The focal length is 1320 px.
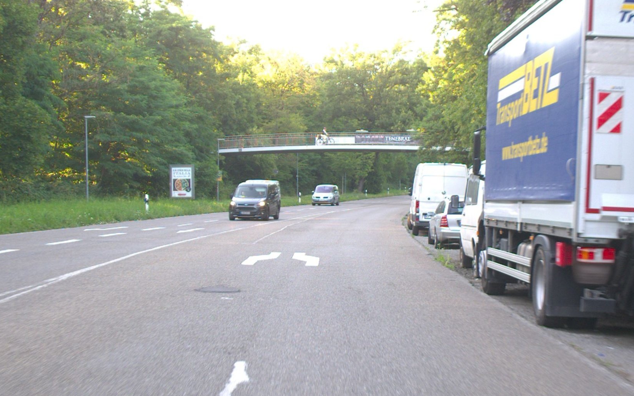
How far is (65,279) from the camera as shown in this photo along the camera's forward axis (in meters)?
20.4

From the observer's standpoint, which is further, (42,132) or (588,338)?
(42,132)

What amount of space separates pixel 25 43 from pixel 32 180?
8449mm

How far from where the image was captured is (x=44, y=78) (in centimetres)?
6729

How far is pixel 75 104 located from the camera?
7360cm

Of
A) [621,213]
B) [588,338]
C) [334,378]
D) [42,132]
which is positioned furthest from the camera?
[42,132]

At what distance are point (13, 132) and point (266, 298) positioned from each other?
145 ft

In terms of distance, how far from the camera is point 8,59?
6229cm

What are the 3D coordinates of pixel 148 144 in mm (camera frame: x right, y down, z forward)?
(-9955, -3130, 77871)

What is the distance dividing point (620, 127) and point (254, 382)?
5106 millimetres

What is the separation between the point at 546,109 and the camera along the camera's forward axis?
1621cm

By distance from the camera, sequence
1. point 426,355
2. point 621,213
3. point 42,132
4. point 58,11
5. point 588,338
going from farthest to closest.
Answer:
point 58,11 > point 42,132 > point 588,338 > point 621,213 > point 426,355

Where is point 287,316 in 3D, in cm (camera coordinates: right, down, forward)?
(-34, 138, 1551)

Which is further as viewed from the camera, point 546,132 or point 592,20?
point 546,132

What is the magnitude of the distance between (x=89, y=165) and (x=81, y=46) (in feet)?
23.1

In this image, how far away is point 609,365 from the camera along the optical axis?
11.8 metres

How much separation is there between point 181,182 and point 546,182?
61911 mm

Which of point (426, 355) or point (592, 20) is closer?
point (426, 355)

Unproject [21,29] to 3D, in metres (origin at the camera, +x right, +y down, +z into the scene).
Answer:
(-13.55, -7.67, 60.61)

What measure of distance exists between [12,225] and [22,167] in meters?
21.8

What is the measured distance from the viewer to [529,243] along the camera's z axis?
760 inches

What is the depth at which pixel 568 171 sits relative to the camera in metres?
14.5

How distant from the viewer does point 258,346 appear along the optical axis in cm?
1252
